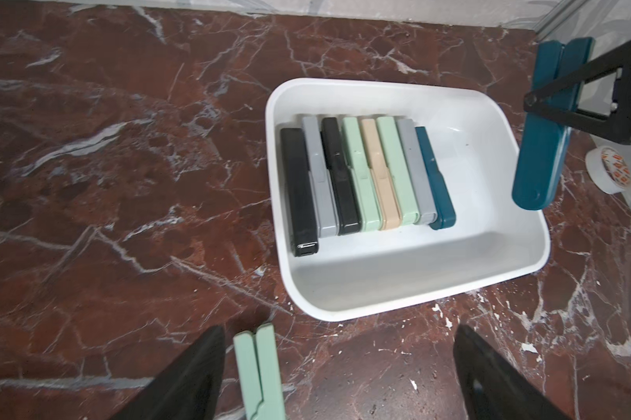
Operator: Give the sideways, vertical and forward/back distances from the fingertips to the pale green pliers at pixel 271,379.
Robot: Left 6.3cm, down 17.3cm, forward 8.3cm.
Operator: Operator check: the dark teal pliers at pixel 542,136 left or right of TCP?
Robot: Right.
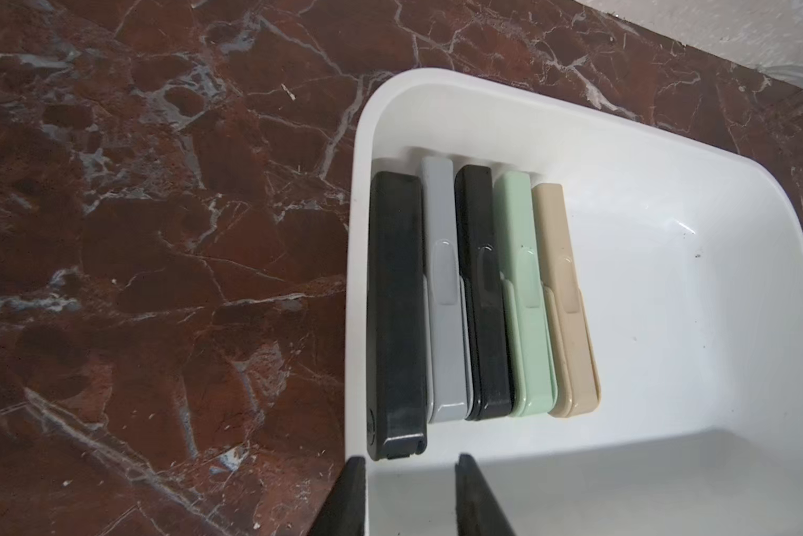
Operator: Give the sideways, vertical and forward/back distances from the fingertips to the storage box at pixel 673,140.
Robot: Right 17.6cm, up 5.6cm, forward 18.5cm.
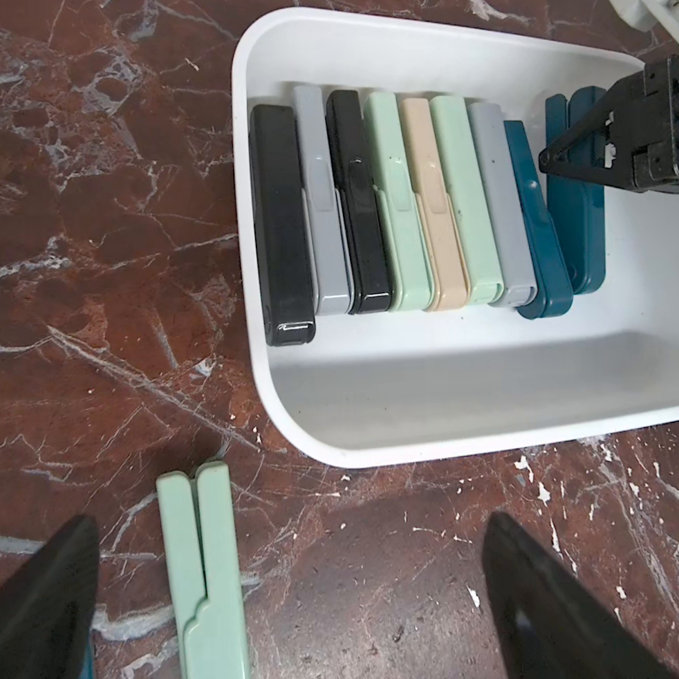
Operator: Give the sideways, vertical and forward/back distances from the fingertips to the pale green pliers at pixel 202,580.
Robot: Left 4.4cm, down 14.9cm, forward 8.4cm.
